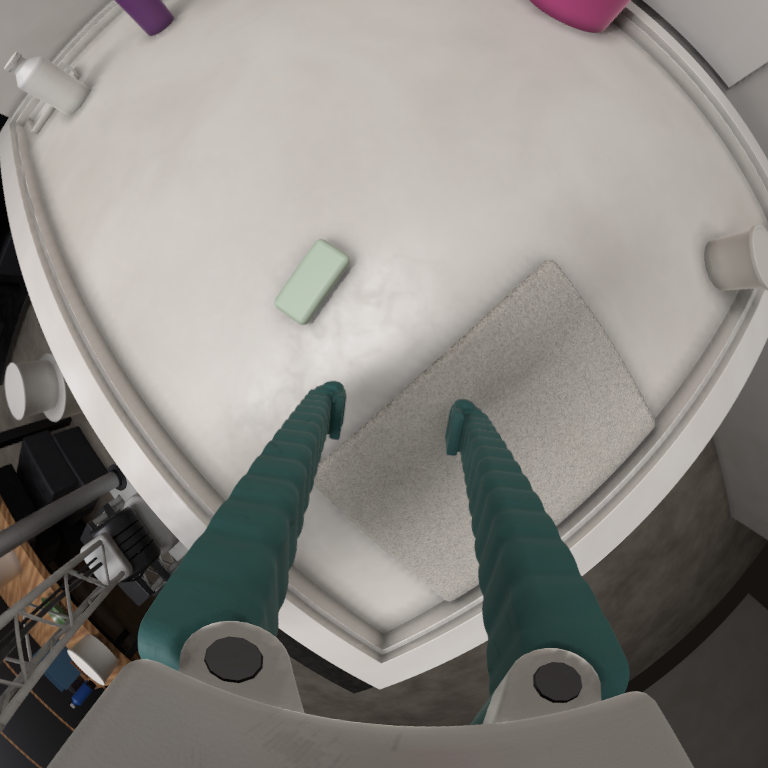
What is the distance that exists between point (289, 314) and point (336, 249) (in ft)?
0.307

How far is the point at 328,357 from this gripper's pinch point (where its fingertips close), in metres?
0.141

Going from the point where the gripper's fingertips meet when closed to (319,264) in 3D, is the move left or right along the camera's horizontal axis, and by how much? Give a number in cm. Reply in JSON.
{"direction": "left", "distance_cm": 8.6}

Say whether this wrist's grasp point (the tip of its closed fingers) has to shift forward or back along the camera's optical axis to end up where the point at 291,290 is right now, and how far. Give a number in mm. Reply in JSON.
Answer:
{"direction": "forward", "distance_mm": 65}

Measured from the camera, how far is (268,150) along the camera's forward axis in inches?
14.28

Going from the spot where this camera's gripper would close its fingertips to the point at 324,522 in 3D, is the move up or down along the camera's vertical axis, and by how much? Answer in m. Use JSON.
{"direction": "down", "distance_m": 0.164}

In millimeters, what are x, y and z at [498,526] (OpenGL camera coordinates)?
(39, -49, -102)

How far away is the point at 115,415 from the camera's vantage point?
0.363 metres

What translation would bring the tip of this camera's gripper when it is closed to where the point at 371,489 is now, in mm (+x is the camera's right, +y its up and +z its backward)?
(-27, -101, -96)

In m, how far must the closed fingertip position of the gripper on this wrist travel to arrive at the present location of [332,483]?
0.155

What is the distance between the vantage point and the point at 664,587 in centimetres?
136.0

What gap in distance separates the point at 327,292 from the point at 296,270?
0.151 feet

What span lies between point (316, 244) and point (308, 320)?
0.091 m

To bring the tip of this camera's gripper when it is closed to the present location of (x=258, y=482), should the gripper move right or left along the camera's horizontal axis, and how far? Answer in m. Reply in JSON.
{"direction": "left", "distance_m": 0.054}

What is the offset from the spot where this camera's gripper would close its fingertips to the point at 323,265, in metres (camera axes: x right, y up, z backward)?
(-0.081, 0.167, -0.060)

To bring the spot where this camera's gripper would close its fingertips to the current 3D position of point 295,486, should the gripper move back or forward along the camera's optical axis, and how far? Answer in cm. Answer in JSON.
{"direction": "back", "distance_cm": 18.8}

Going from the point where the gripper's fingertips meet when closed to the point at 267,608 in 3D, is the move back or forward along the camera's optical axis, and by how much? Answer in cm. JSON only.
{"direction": "back", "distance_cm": 24.1}

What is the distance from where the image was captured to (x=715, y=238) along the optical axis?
33.9 centimetres

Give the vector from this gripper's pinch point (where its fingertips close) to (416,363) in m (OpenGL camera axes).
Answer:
(0.028, 0.055, -0.095)

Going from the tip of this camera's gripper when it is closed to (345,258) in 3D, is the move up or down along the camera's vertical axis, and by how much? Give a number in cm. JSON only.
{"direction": "up", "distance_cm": 17.4}
